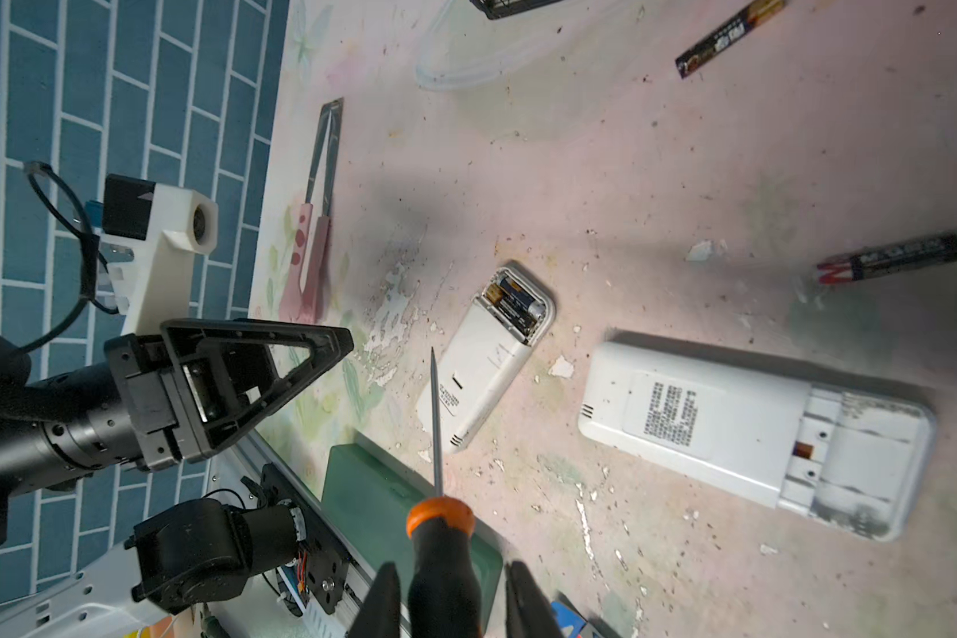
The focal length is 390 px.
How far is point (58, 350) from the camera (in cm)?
49.9
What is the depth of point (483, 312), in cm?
27.5
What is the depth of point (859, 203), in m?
0.164
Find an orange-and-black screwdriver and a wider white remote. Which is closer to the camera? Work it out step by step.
Orange-and-black screwdriver: at (444, 573), depth ≈ 8.6 cm
Wider white remote: at (754, 430), depth ≈ 17.1 cm
Depths: 8.6 < 17.1
Answer: orange-and-black screwdriver
